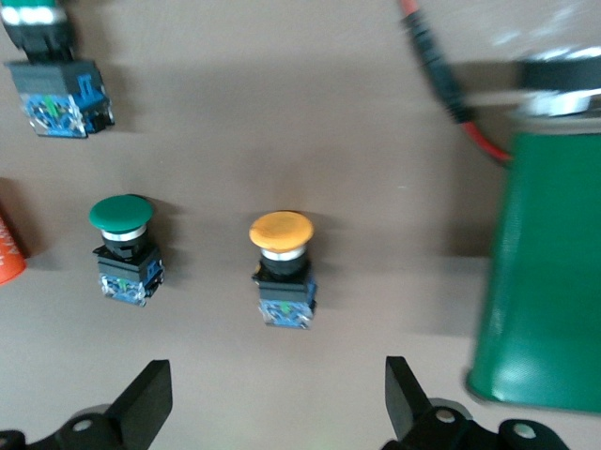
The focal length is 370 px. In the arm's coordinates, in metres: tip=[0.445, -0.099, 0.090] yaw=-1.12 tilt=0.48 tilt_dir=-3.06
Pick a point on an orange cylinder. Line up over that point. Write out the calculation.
Orange cylinder: pixel (13, 264)
Where the gripper would land: (315, 242)
Error right in the image ≈ -0.240 m
Error up in the image ≈ -0.029 m
Image right, in the arm's axes = (cos(yaw), sin(yaw)) = (cos(-1.12), sin(-1.12)) = (0.436, -0.900)
Image up, in the arm's axes = (-sin(yaw), cos(yaw)) = (0.900, 0.436)
Move = error right × image right + error up × image up = -0.240 × (0.436, -0.900) + (-0.029) × (0.900, 0.436) = (-0.131, 0.203) m
Target = tip + move = (0.445, -0.099) + (-0.131, 0.203) = (0.314, 0.104) m
Length of the move = √((-0.131)² + 0.203²) = 0.242 m
Already lined up (within 0.02 m)? 0.242 ≥ 0.02, so no
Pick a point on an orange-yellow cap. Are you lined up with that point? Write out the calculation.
Orange-yellow cap: pixel (280, 232)
Where the gripper would land: (315, 242)
Error right in the image ≈ -0.018 m
Error up in the image ≈ 0.021 m
Image right, in the arm's axes = (cos(yaw), sin(yaw)) = (cos(-1.12), sin(-1.12)) = (0.436, -0.900)
Image up, in the arm's axes = (-sin(yaw), cos(yaw)) = (0.900, 0.436)
Move = error right × image right + error up × image up = -0.018 × (0.436, -0.900) + 0.021 × (0.900, 0.436) = (0.011, 0.025) m
Target = tip + move = (0.445, -0.099) + (0.011, 0.025) = (0.456, -0.074) m
Length of the move = √(0.011² + 0.025²) = 0.027 m
Lined up (within 0.02 m)? 0.027 ≥ 0.02, so no
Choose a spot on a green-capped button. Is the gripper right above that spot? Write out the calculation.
Green-capped button: pixel (117, 215)
Where the gripper would land: (315, 242)
Error right in the image ≈ -0.129 m
Error up in the image ≈ 0.025 m
Image right, in the arm's axes = (cos(yaw), sin(yaw)) = (cos(-1.12), sin(-1.12)) = (0.436, -0.900)
Image up, in the arm's axes = (-sin(yaw), cos(yaw)) = (0.900, 0.436)
Move = error right × image right + error up × image up = -0.129 × (0.436, -0.900) + 0.025 × (0.900, 0.436) = (-0.034, 0.127) m
Target = tip + move = (0.445, -0.099) + (-0.034, 0.127) = (0.411, 0.028) m
Length of the move = √((-0.034)² + 0.127²) = 0.131 m
Lined up (within 0.02 m)? 0.131 ≥ 0.02, so no
